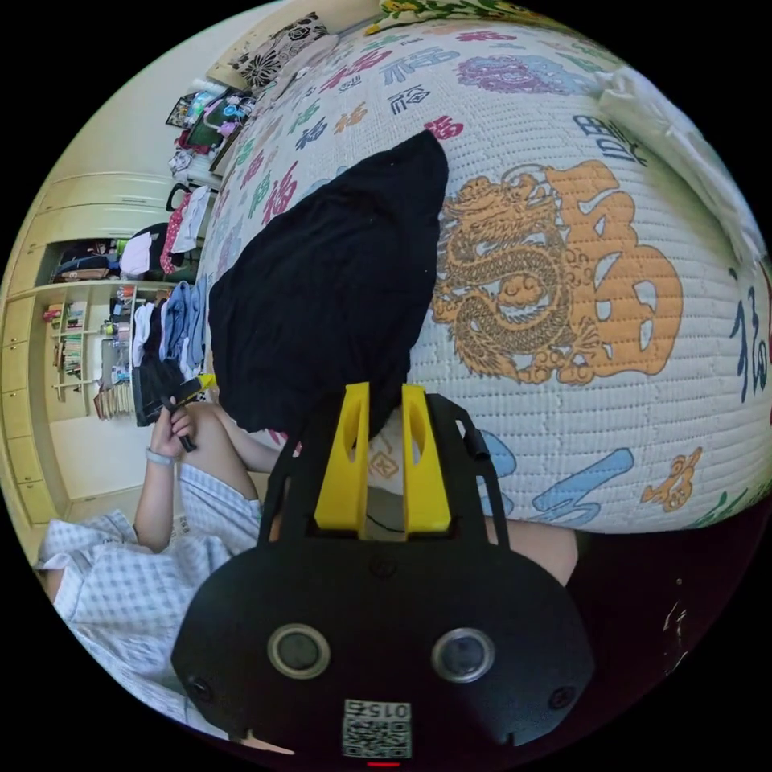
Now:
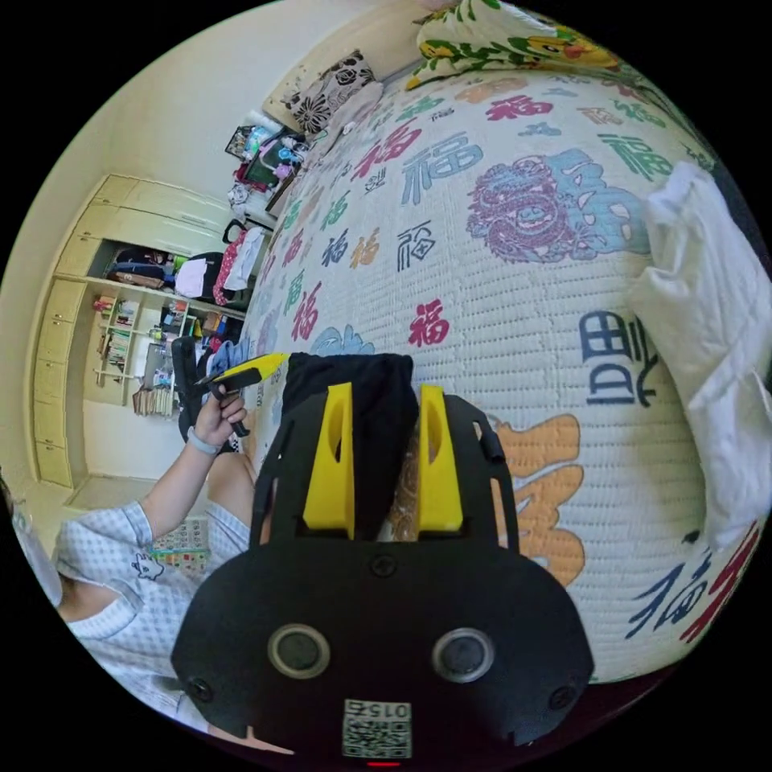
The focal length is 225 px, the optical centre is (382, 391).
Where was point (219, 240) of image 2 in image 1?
[161, 212]
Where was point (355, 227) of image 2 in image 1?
[334, 112]
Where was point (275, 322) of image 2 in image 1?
[237, 233]
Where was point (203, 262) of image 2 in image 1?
[147, 236]
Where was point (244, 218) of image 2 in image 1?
[188, 182]
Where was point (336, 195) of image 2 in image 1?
[302, 108]
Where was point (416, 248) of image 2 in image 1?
[411, 98]
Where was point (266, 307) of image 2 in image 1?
[224, 233]
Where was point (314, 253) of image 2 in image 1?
[284, 151]
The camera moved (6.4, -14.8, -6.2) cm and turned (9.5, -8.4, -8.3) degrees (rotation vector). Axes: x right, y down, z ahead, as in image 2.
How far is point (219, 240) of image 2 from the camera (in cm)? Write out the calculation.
Same point in image 1: (161, 212)
Lens distortion: too large to triangulate
Estimated depth: about 174.3 cm
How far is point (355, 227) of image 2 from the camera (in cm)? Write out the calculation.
Same point in image 1: (334, 112)
Lens distortion: too large to triangulate
Estimated depth: about 32.4 cm
